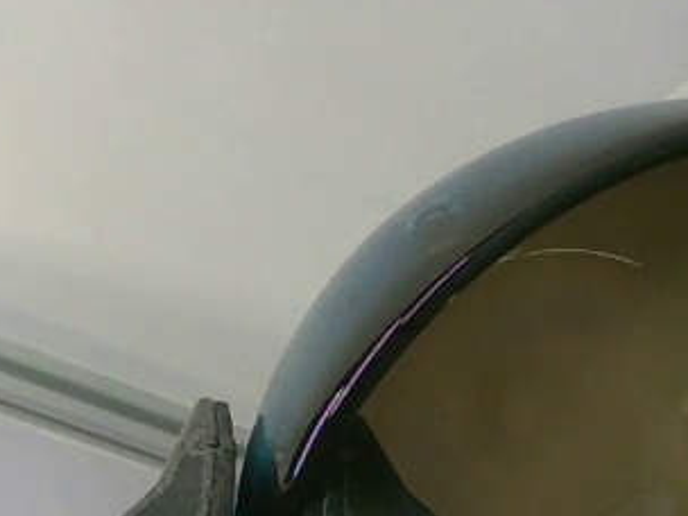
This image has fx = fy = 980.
- How far into the scene is point <659, 403>, counting from the camera, in inches? Number only.
= 5.8
- Next, the distance between point <59, 148> and point <664, 80>. In inches, please. Number only.
= 9.0
- Report the depth value at point <664, 80>. In inches, please. Number only.
= 11.9
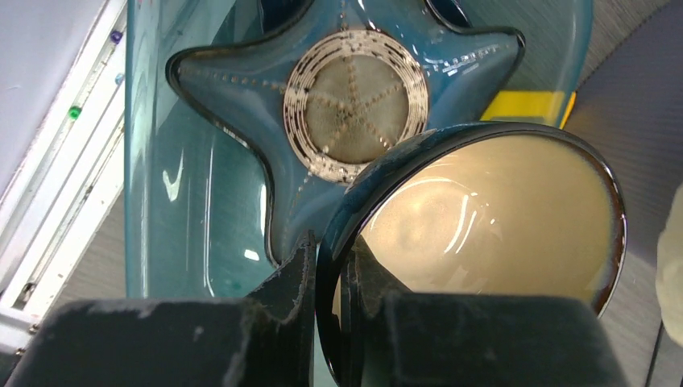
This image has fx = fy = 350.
- How far into the scene is point <351, 22>, counting from the camera, in inches? Number only.
= 8.7
- Next, the distance between point <341, 362> and point <521, 81>. In inches, please. Number only.
= 11.4
- Report the depth value at point <575, 96>. In inches, please. Number only.
= 12.2
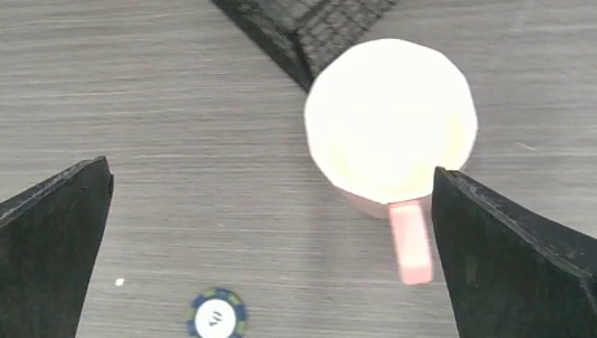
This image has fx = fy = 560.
- How far into the scene is point <168, 298>, counting from the camera, in inches? Number only.
= 15.4
- Next, the distance between point <380, 95> and point <536, 146>. In inches, please. Number only.
= 5.7
- Report the depth value at point <380, 95>. In inches, please. Number only.
= 11.2
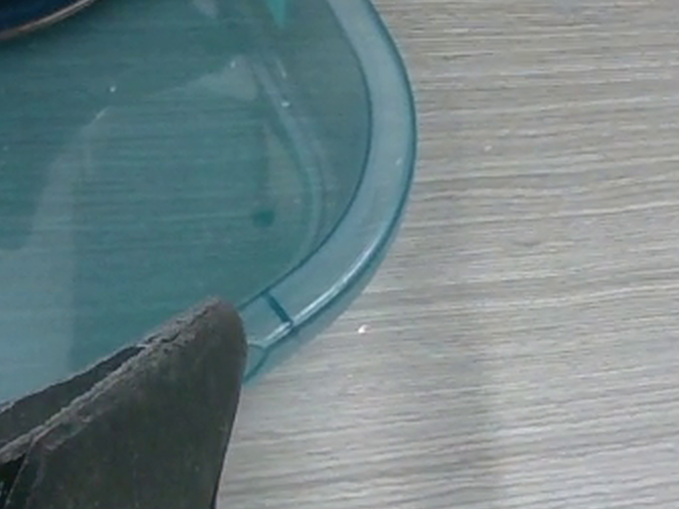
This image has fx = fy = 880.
- How far into the scene is point <527, 19>, counting from the camera, in inches? Number only.
= 15.4
- Next, the distance between point <578, 416> and point <607, 179>. In inches, please. Number only.
= 4.1
- Report the depth value at point <157, 142>. In inches, please. Number only.
= 14.9
